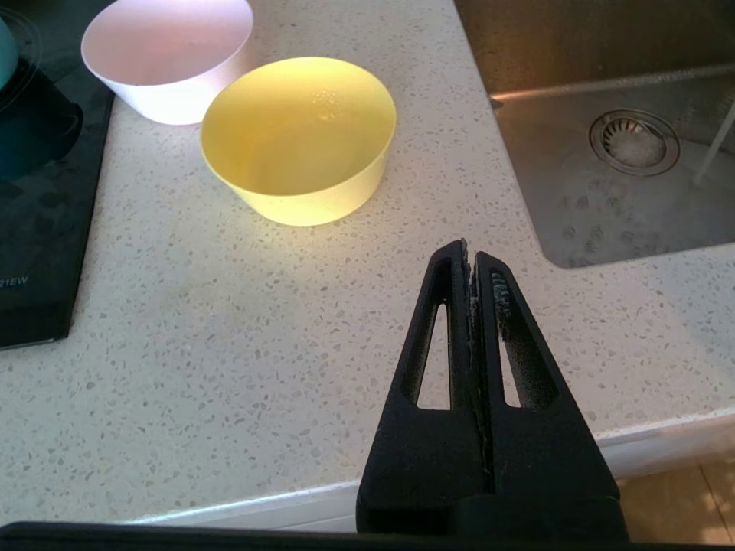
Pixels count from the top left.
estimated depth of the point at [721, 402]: 24.7 centimetres.
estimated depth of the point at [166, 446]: 26.7 centimetres.
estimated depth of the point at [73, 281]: 32.0 centimetres.
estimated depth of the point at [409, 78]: 39.4 centimetres.
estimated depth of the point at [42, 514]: 25.8 centimetres.
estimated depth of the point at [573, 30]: 60.2 centimetres.
